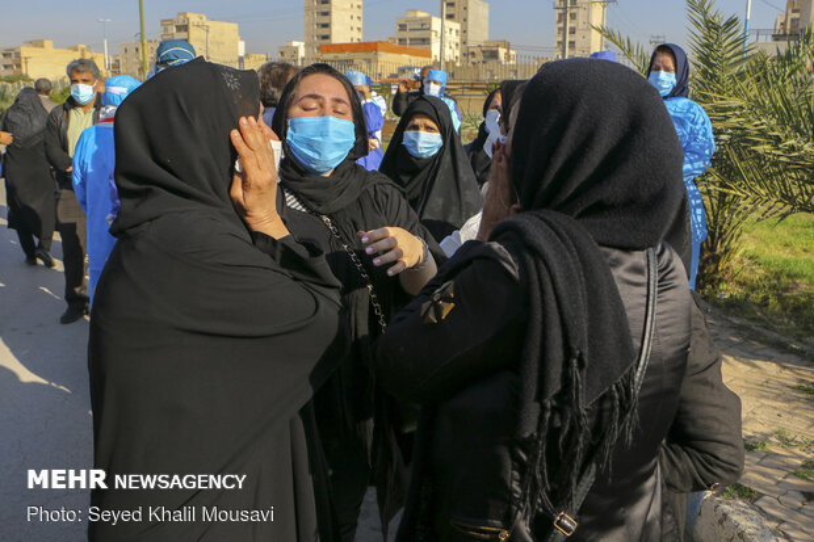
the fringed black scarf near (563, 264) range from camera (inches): 68.0
